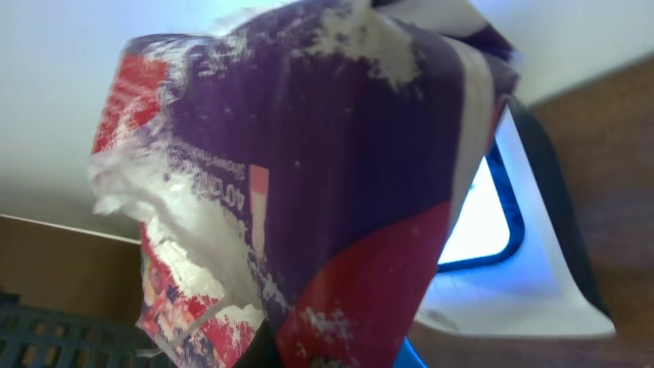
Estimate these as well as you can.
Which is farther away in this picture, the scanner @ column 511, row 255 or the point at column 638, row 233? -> the point at column 638, row 233
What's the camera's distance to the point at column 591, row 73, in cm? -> 19.6 cm
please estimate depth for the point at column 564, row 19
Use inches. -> 6.7 in
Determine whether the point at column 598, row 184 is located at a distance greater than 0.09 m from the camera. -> yes
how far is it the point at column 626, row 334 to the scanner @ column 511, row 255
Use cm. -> 7.1 cm
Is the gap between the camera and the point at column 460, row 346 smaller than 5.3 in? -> no
